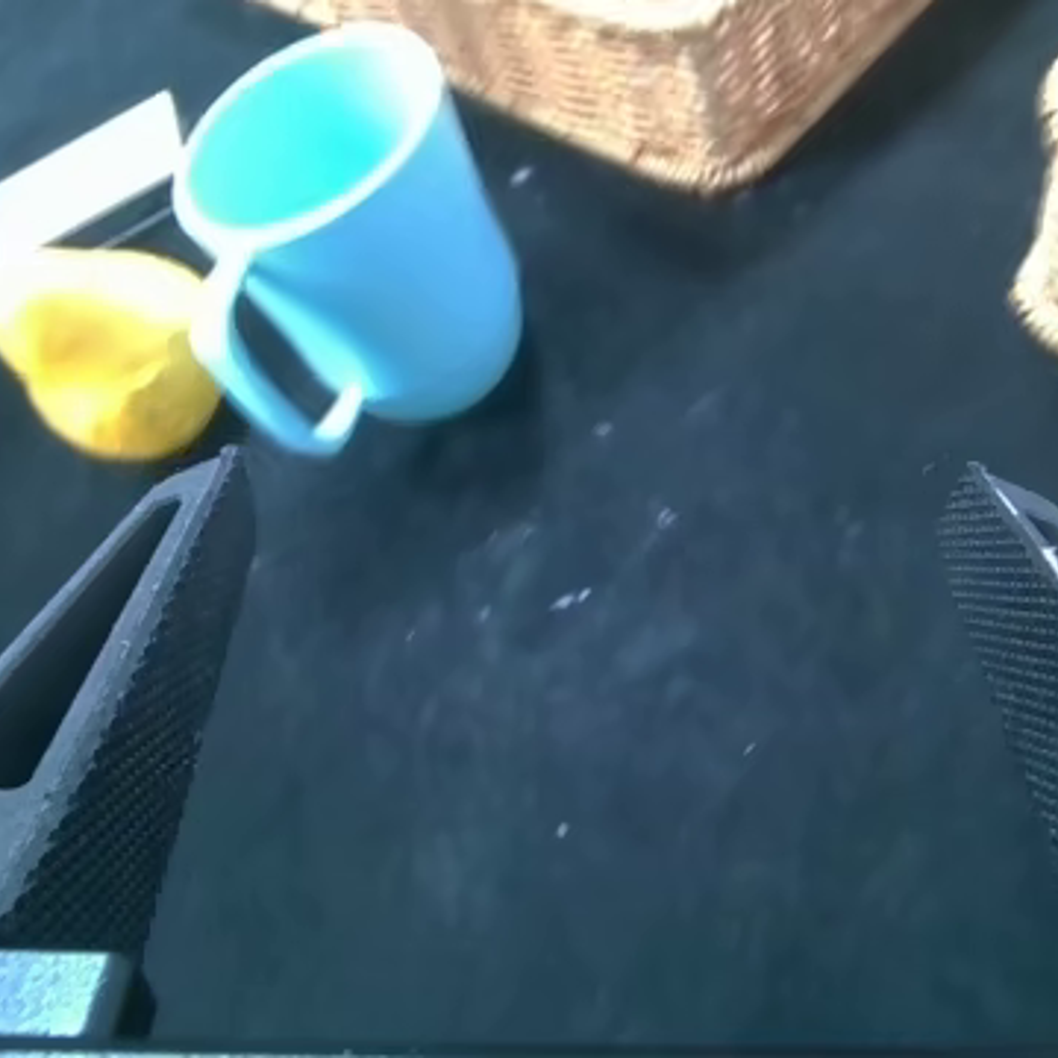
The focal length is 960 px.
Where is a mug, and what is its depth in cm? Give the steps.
Location: (418, 310)
Edges: (261, 62), (397, 419)
Apparent size = sqrt((397 - 261)^2 + (419 - 62)^2) = 382 px
Physical size ≈ 11.1 cm
Depth = focal length * physical size / apparent size = 960 * 11.1 / 382 = 27.9 cm
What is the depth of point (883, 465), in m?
0.26
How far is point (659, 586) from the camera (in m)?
0.27
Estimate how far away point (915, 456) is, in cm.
26.0
